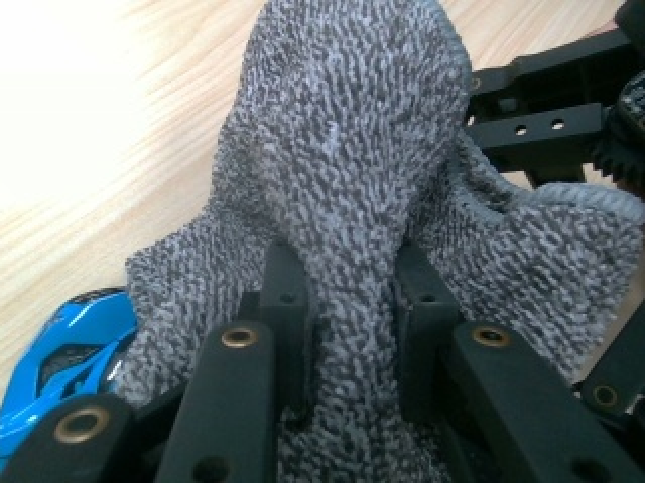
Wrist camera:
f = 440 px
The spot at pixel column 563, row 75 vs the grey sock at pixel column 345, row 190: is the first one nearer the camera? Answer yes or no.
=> no
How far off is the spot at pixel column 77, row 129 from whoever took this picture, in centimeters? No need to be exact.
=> 20
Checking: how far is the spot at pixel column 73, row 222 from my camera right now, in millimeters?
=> 170
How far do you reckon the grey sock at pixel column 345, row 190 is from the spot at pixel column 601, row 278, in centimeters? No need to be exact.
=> 5
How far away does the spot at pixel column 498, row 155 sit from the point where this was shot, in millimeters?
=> 149
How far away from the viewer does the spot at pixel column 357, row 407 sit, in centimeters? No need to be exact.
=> 8
